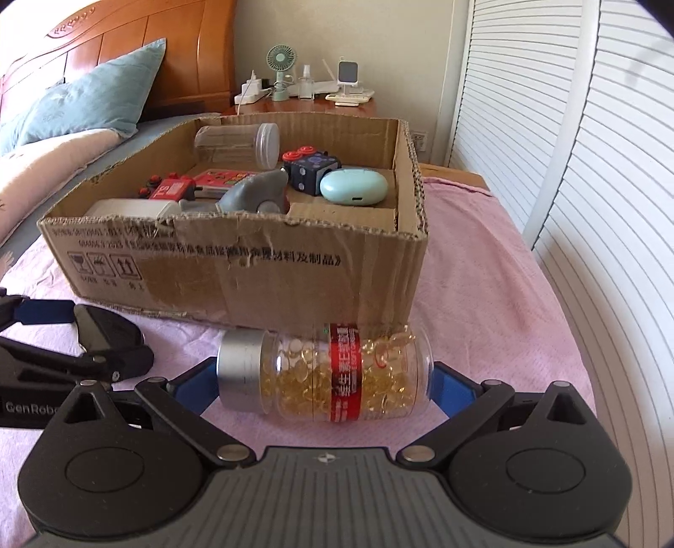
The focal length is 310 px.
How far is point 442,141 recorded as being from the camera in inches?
44.23

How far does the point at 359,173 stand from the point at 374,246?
15.7 centimetres

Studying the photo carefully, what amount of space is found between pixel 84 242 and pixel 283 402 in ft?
0.50

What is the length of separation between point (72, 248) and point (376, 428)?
0.702 ft

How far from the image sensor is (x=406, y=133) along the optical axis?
25.2 cm

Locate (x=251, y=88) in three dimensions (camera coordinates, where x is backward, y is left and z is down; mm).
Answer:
(-870, 253, -669)

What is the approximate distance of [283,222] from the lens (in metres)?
0.12

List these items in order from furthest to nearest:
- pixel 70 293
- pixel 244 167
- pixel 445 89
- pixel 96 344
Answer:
pixel 445 89
pixel 244 167
pixel 70 293
pixel 96 344

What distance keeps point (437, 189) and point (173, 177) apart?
0.27m

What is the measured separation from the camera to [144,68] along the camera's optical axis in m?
0.73

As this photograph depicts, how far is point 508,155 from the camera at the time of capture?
0.65 m

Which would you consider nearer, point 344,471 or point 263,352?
point 344,471

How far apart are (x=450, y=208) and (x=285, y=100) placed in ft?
2.88

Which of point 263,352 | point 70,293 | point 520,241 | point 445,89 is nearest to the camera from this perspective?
point 263,352

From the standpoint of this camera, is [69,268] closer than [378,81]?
Yes

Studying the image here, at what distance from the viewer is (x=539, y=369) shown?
16.0 cm

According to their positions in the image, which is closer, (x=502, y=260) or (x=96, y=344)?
(x=96, y=344)

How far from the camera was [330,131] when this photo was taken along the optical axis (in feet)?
1.04

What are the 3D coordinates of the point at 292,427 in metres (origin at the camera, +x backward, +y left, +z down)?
(-0.143, 0.017, 0.067)

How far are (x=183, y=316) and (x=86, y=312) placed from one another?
0.08 m

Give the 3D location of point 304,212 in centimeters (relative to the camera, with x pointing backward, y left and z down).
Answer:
(-24.1, 1.8, -6.0)

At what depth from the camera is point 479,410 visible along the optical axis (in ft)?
0.23

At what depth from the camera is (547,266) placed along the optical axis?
455 millimetres
